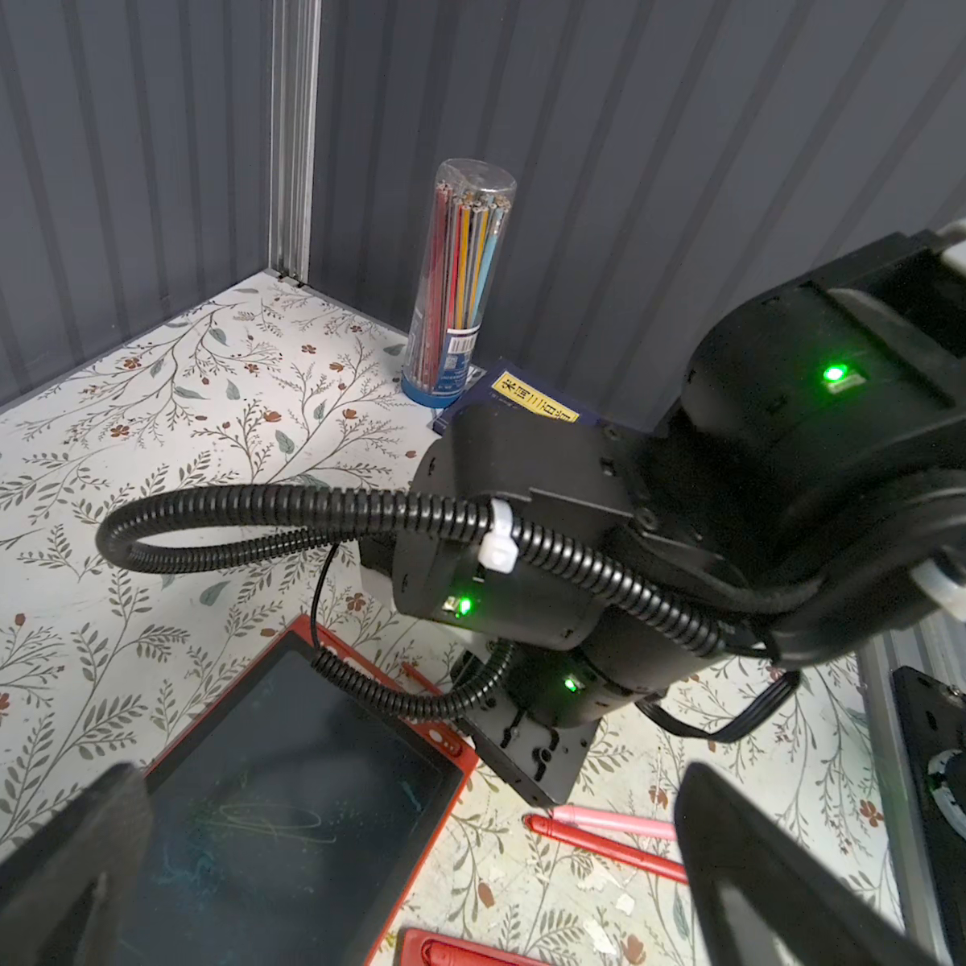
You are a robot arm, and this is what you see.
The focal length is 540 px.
Operator: How much do the fingers need to go left or right to get in line with the red stylus at <613, 850>?
(A) 11.7 centimeters right
(B) 11.7 centimeters left
Robot: (A)
Operator: Compute the displacement from the fingertips to the pencil tube at <474, 189> in the end-effector frame.
(A) 5.5 centimeters right, then 8.8 centimeters down, then 42.9 centimeters forward
(B) 5.5 centimeters right, then 8.8 centimeters up, then 42.9 centimeters forward
(C) 5.5 centimeters left, then 8.8 centimeters down, then 42.9 centimeters forward
(D) 5.5 centimeters left, then 8.8 centimeters up, then 42.9 centimeters forward
Robot: (B)
Operator: How much approach distance remains between the fingertips and the red stylus at <613, 850>?
(A) 12.3 centimeters
(B) 20.7 centimeters
Robot: (A)
Operator: Up or down, and how much, to bring the fingers in line with the red stylus at <613, 850> in the wrist camera picture?
(A) 22.4 centimeters up
(B) 22.4 centimeters down
Robot: (B)
